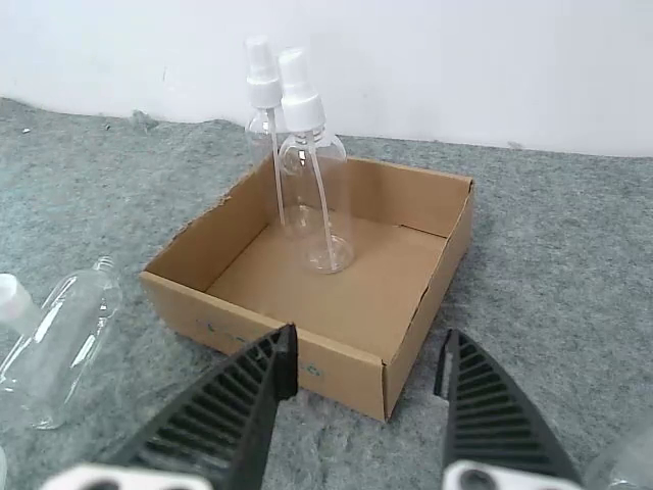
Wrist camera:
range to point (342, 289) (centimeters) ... 40
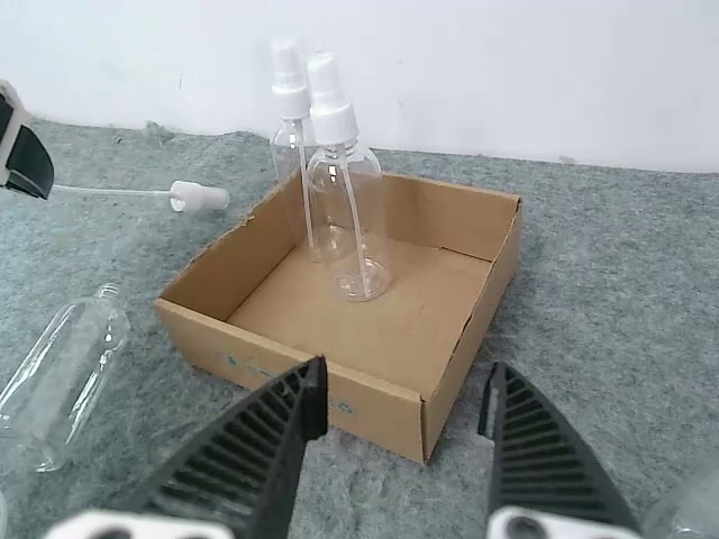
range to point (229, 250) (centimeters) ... 39
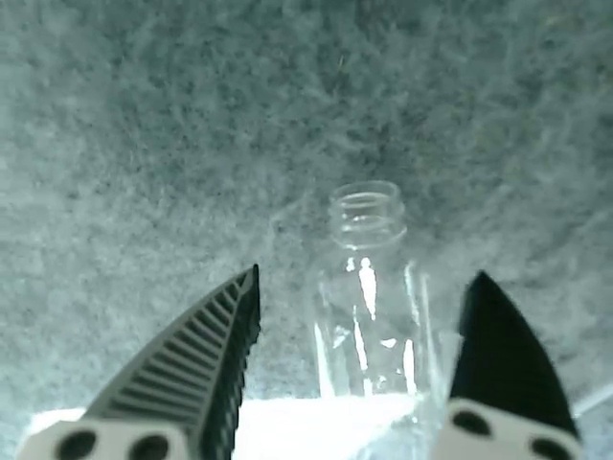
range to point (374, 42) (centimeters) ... 12
